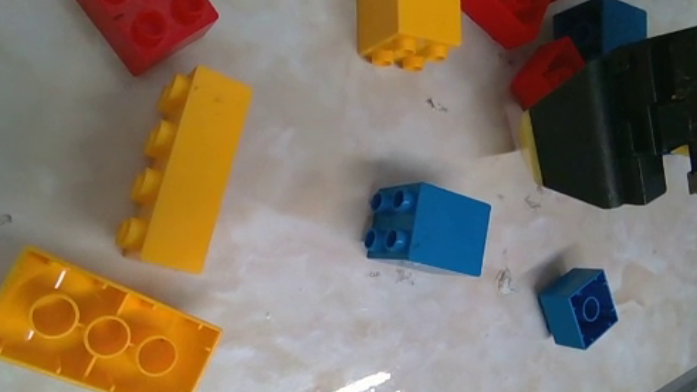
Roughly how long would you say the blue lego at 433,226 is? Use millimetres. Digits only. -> 49
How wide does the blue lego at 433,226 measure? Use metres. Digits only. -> 0.031
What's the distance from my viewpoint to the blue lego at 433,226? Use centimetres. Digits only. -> 22.3
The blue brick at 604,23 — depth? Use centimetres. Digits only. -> 28.2
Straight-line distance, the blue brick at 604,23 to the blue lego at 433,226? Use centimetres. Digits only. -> 15.2
